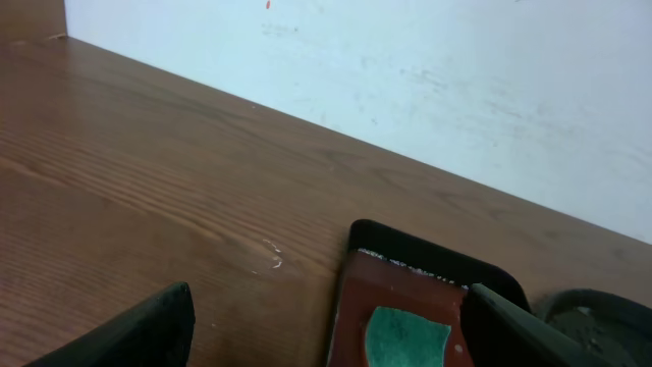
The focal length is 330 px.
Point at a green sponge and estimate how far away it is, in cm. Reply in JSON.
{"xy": [405, 339], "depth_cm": 25.3}
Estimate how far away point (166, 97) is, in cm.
51.0
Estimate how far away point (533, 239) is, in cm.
50.7
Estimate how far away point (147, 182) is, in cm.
34.9
